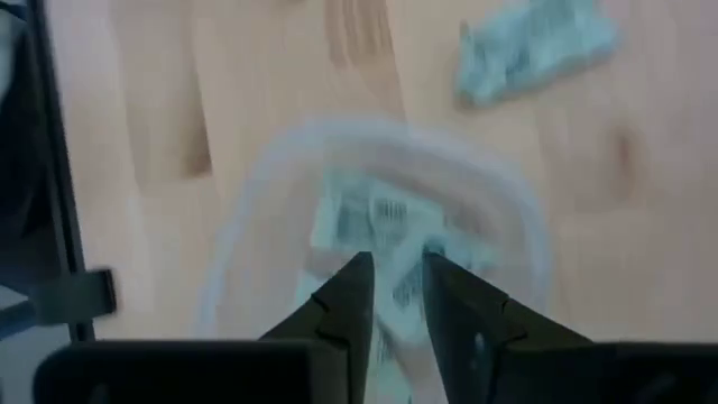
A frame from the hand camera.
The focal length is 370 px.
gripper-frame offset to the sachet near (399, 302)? Right 0.6 centimeters, then down 3.3 centimeters, then forward 2.8 centimeters
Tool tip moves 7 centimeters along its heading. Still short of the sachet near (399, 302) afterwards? No
